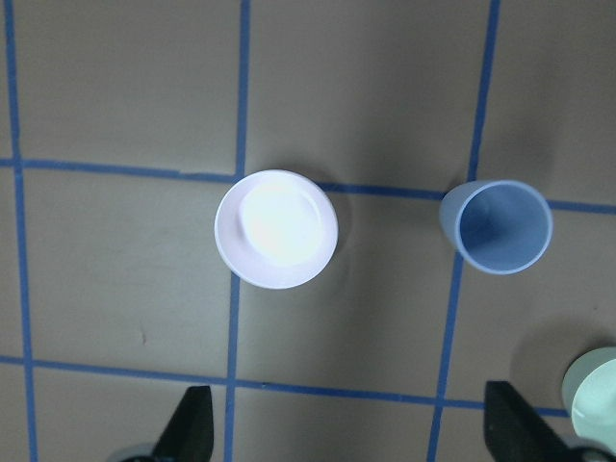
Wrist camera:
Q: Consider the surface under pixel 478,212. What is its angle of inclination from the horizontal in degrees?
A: 2 deg.
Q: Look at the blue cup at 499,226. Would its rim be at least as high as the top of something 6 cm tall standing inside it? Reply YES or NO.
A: YES.
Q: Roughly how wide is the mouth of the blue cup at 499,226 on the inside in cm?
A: 8 cm.
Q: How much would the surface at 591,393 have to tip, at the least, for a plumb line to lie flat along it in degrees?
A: 83 deg.
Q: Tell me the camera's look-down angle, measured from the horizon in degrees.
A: 76 deg.
